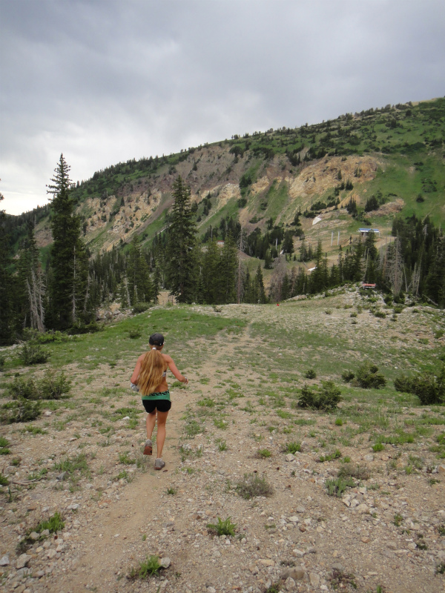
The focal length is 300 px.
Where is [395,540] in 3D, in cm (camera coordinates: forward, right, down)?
(436, 256, 361)

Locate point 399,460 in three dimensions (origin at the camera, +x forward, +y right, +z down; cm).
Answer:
(638, 383, 355)

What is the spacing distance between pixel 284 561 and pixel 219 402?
7199mm

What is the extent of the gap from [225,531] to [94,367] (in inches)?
493

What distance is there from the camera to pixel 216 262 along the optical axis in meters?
62.3

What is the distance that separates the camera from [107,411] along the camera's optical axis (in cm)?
976

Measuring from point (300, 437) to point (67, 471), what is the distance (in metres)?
5.67

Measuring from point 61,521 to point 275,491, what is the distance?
149 inches

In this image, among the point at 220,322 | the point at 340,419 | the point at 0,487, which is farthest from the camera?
the point at 220,322

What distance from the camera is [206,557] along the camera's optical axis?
4273 mm

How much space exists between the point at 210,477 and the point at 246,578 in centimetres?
244

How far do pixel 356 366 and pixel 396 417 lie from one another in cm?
1267

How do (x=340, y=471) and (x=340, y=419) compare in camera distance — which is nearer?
(x=340, y=471)

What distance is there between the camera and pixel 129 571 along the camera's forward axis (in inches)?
158

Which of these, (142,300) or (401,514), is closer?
(401,514)

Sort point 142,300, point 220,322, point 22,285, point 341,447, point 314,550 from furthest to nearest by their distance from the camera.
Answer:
point 142,300, point 22,285, point 220,322, point 341,447, point 314,550

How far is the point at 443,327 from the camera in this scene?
2789 centimetres

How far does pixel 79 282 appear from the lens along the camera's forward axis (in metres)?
32.5

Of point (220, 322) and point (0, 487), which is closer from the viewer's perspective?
point (0, 487)

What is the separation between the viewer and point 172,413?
10312mm

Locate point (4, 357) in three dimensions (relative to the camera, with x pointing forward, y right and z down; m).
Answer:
(16.02, -11.82, 3.32)

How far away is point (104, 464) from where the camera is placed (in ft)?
22.0

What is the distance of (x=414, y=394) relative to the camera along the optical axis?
47.2 ft
